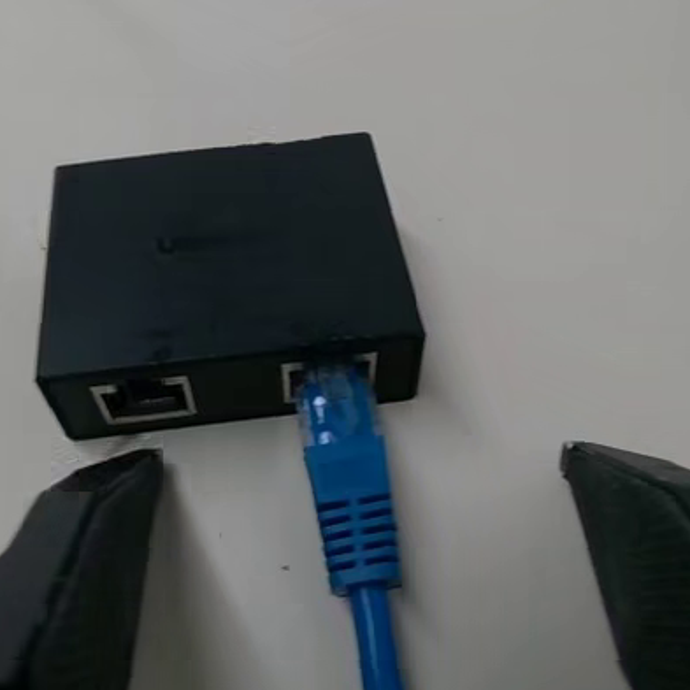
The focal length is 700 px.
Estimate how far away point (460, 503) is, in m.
0.099
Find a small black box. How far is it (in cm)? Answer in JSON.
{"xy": [208, 271], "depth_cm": 9.8}
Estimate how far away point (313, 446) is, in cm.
9.4
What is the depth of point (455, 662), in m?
0.087
